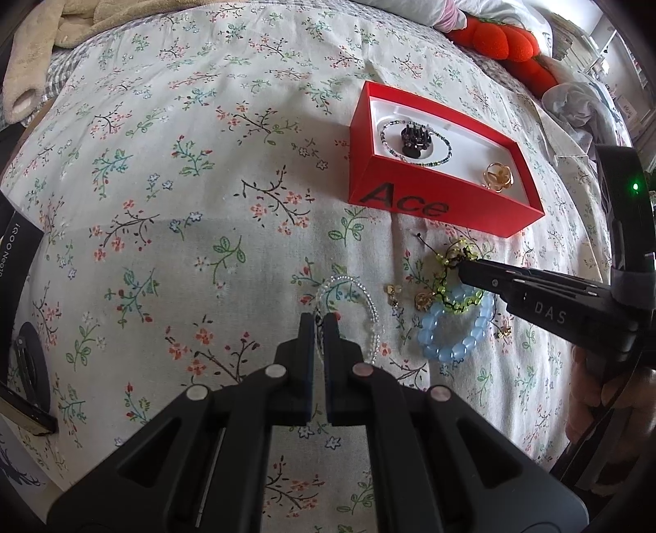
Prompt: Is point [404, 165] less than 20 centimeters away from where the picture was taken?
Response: yes

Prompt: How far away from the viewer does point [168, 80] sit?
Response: 20.5 centimeters

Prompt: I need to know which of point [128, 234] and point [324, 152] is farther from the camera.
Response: point [324, 152]

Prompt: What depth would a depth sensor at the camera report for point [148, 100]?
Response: 18.6 centimeters

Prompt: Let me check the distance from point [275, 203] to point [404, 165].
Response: 9.1 centimeters

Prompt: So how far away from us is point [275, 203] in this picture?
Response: 17.3 centimeters

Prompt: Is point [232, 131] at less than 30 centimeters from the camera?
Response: yes

